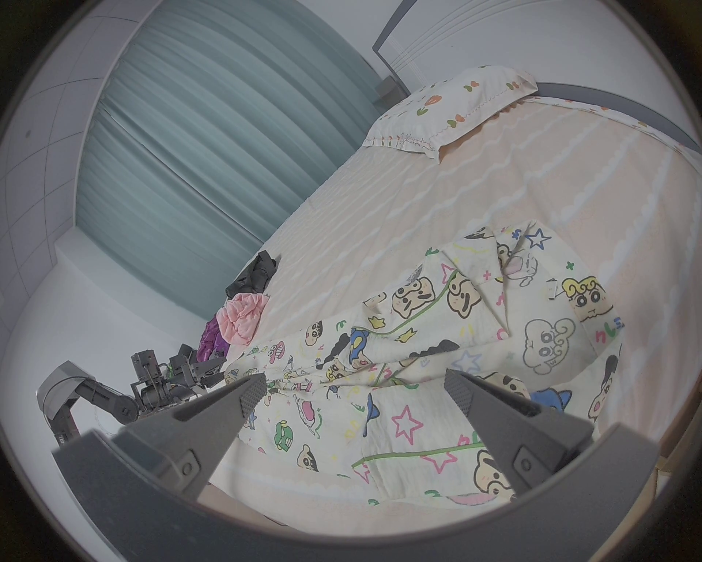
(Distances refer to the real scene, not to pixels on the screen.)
Can you measure the point at column 287, row 126 to the point at column 422, row 162? Use a full sentence.
Answer: The estimated distance from the point at column 422, row 162 to the point at column 287, row 126 is 127.7 cm.
Range to the point at column 287, row 126? Use a full sentence.
Answer: In camera coordinates, the point at column 287, row 126 has a depth of 110.7 cm.
Distance, the point at column 507, row 198 to the point at column 247, row 198? Use a full sentence.
Answer: A straight line from the point at column 507, row 198 to the point at column 247, row 198 would be 172.2 cm long.
I'd like the distance from the camera to the point at column 422, row 162. Use a full sentence.
Answer: The camera sees the point at column 422, row 162 at a depth of 39.0 cm.
I want to know how far the point at column 372, row 199 is from the camera. Use a full sentence.
Answer: Measured from the camera, the point at column 372, row 199 is 46.2 cm away.
What's the depth to the point at column 247, row 198? Use a full sentence.
Answer: The point at column 247, row 198 sits 140.1 cm from the camera.
